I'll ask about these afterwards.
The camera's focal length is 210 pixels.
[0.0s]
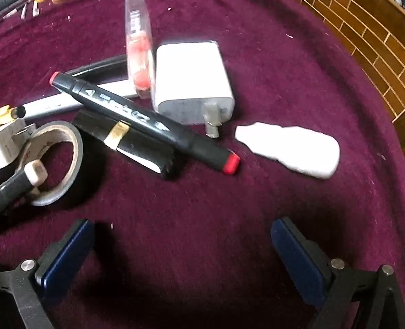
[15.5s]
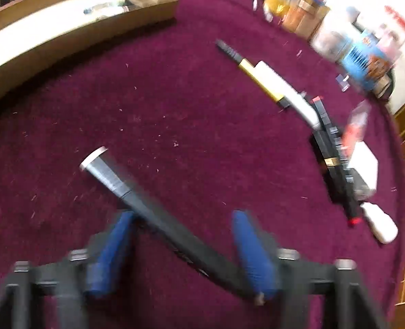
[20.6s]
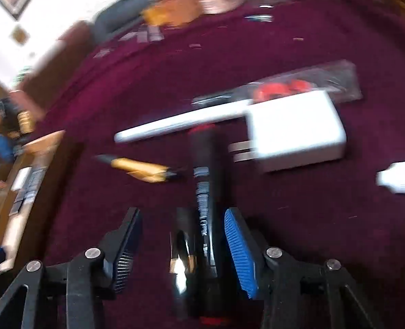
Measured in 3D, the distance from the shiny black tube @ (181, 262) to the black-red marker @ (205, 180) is 5.5 centimetres.
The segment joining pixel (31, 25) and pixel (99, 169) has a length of 241.3 centimetres.
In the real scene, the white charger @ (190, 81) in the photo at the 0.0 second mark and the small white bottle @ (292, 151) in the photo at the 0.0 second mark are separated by 7.3 centimetres, point to point.
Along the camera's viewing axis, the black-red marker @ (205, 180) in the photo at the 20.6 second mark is 13.9 centimetres out.
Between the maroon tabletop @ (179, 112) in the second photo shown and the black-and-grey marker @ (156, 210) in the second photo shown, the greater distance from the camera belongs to the maroon tabletop.
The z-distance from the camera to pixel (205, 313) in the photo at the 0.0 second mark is 9.4 centimetres.
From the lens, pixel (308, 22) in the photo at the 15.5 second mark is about 35.5 centimetres away.
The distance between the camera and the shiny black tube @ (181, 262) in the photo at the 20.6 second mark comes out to 11.8 centimetres.
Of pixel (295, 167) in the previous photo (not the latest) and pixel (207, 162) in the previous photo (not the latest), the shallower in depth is pixel (207, 162) in the previous photo (not the latest).
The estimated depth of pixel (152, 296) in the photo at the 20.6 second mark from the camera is 13.1 centimetres.
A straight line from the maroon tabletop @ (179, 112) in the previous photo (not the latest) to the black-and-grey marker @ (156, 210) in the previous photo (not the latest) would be 9.1 centimetres long.
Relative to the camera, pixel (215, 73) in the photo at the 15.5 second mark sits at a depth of 21.4 centimetres.
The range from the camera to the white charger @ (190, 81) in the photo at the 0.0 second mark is 11.9 centimetres.
